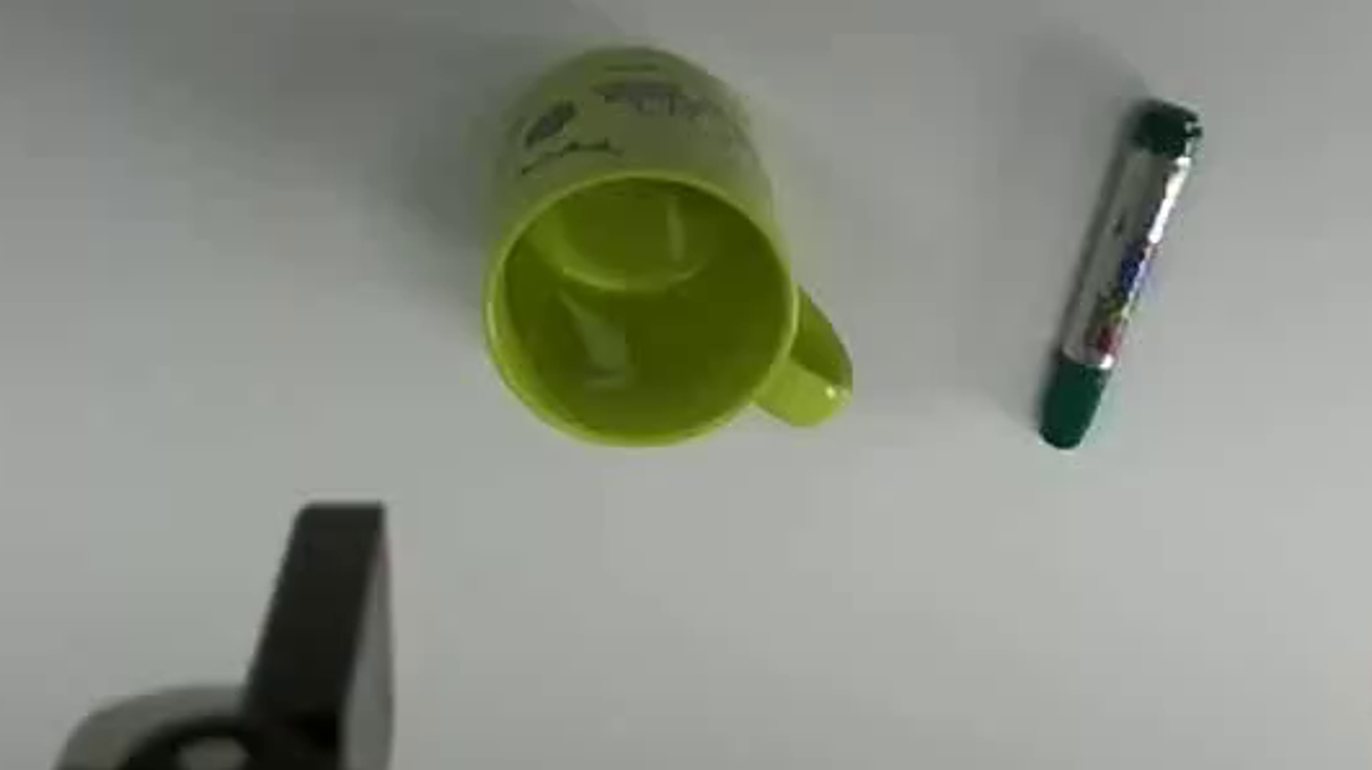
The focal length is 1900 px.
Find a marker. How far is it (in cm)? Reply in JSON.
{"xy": [1156, 153], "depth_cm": 58.1}
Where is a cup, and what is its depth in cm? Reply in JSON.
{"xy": [652, 313], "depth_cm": 58.6}
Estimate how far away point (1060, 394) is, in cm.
62.6
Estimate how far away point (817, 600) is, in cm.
68.0
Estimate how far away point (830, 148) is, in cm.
59.5
